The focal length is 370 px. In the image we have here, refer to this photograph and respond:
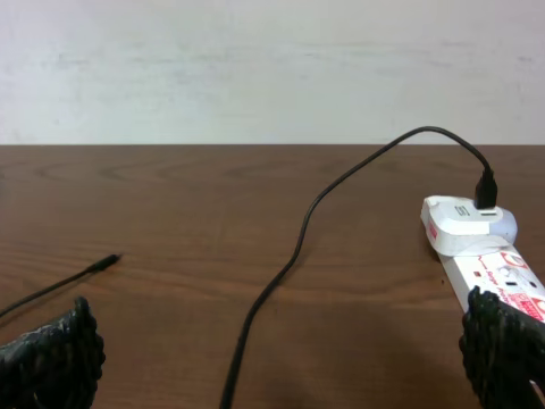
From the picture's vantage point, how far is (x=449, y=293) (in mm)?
319

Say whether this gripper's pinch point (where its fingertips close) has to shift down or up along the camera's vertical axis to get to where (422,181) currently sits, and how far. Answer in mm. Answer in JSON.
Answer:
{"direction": "up", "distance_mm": 65}

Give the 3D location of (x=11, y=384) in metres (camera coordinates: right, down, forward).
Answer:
(-0.048, 0.033, 0.068)

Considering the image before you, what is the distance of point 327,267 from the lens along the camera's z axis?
35.6cm

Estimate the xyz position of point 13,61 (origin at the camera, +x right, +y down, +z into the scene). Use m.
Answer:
(-0.415, -0.228, 0.584)

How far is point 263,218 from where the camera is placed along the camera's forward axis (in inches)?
17.01

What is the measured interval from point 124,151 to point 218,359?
45.1 cm

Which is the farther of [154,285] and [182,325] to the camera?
[154,285]

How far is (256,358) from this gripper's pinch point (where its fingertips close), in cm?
19.8

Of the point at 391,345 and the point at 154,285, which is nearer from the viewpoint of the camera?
the point at 391,345

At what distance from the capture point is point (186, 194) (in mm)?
491

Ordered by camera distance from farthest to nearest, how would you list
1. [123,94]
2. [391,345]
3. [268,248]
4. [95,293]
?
[123,94], [268,248], [95,293], [391,345]

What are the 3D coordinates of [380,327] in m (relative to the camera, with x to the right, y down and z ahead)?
(0.086, 0.098, 0.293)

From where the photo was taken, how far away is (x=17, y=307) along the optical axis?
13.09 inches

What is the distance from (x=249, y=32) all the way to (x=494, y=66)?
13.88 inches

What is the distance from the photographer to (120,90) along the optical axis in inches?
23.23

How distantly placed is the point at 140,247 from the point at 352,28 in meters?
0.401

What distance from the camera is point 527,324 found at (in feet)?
0.238

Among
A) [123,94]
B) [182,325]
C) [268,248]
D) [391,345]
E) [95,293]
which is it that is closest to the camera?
[391,345]

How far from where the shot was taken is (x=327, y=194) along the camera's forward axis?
47.4 cm

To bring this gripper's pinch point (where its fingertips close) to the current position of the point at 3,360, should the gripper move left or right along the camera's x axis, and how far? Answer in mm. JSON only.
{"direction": "left", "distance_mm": 51}

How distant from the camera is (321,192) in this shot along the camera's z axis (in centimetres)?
45.9

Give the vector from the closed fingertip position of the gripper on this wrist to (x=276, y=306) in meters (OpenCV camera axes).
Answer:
(0.003, 0.053, 0.224)

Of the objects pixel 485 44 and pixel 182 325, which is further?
pixel 485 44

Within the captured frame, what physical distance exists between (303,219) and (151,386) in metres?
0.235

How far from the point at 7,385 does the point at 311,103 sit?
0.549 metres

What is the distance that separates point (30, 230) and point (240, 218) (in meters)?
0.252
